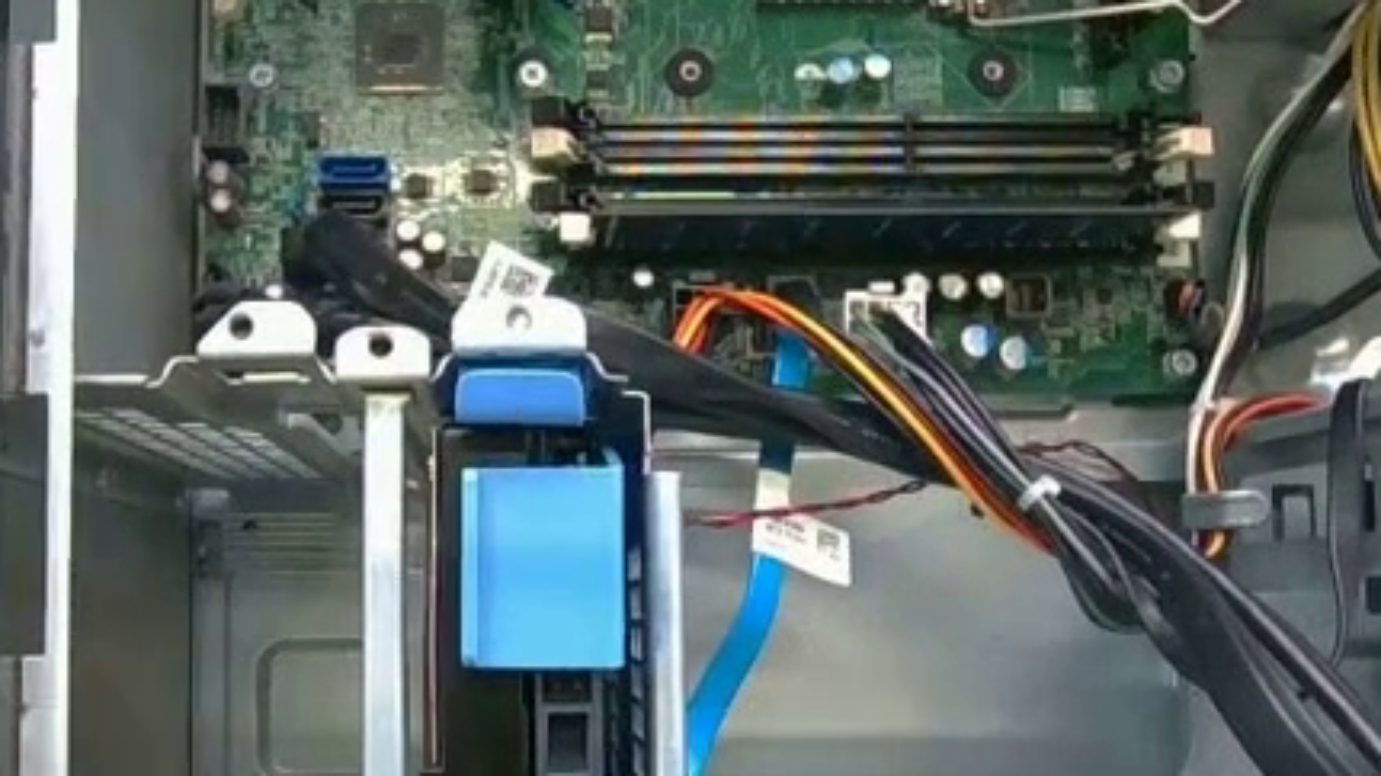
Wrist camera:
### In the real world, how wide is the small square chip @ (398,40) in cm?
2.1cm

### Work out how far the motherboard is from the camera's viewpoint.
(A) 31.4cm
(B) 65.2cm
A

### Compute the norm of the vector from the motherboard @ (597,11) to the small square chip @ (398,40).
(A) 0.9cm
(B) 5.0cm
(C) 1.6cm
(D) 2.8cm
B

